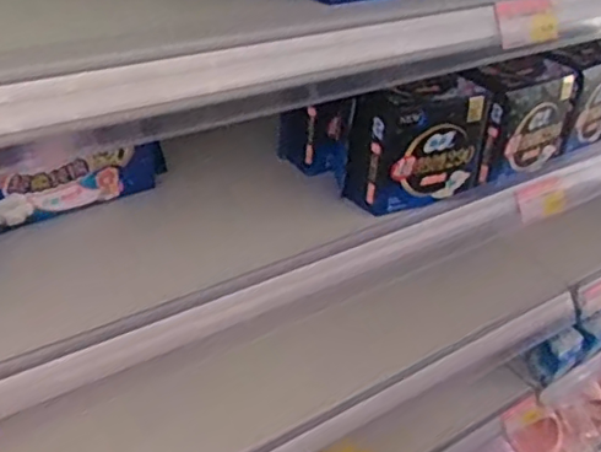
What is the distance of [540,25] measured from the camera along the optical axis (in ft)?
1.902

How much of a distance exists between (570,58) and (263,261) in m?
0.396

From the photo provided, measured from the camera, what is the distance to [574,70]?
689mm

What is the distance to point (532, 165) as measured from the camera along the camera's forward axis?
2.339 ft

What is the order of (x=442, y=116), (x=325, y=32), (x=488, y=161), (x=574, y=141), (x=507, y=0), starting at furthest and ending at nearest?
(x=574, y=141), (x=488, y=161), (x=442, y=116), (x=507, y=0), (x=325, y=32)

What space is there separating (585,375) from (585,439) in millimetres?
121

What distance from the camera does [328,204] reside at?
0.741m

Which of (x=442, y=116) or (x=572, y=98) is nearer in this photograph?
(x=442, y=116)

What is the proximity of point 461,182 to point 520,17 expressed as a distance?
17.0 cm

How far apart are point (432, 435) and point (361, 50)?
67.6cm

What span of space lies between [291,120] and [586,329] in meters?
0.693

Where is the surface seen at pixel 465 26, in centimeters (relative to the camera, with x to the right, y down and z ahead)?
(13.0, -15.8, 53.7)

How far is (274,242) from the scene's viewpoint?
75.5 cm

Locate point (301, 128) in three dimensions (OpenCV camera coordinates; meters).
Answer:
(0.001, -0.096, 0.686)

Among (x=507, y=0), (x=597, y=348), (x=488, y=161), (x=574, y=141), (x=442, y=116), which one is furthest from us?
(x=597, y=348)

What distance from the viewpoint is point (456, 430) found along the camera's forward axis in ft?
3.322

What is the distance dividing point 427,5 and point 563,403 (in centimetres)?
89.5

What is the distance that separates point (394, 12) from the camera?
513 mm

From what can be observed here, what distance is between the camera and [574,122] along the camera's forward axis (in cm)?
73.8

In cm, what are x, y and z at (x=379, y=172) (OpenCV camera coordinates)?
(7.2, -4.9, 62.7)

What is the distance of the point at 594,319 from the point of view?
1.110m

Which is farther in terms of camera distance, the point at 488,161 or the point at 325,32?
the point at 488,161

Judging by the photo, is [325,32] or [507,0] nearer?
[325,32]
